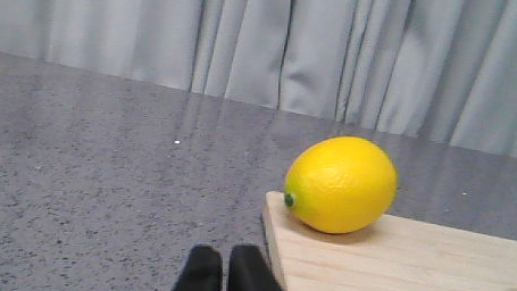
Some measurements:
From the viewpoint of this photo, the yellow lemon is 37.1 cm away.
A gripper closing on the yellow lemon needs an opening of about 7.7 cm.
